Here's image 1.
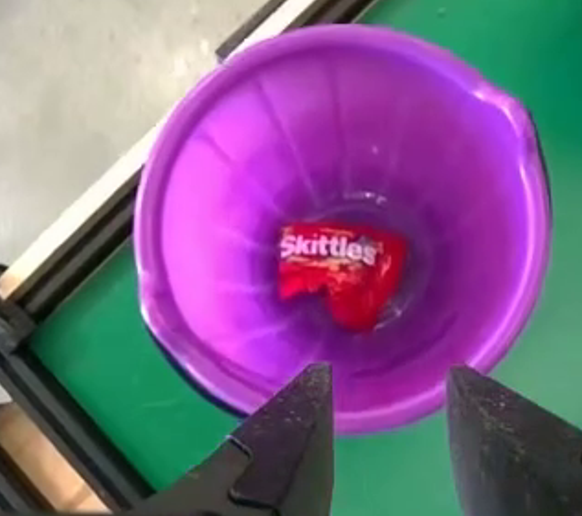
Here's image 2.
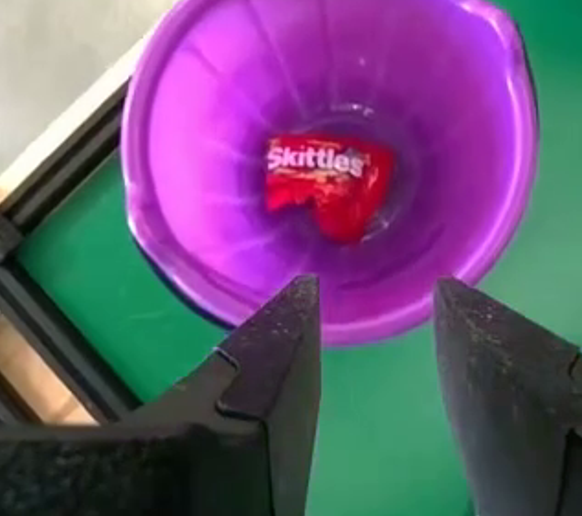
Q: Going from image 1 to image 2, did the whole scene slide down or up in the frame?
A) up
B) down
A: A
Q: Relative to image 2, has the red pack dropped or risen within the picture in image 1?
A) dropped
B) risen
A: A
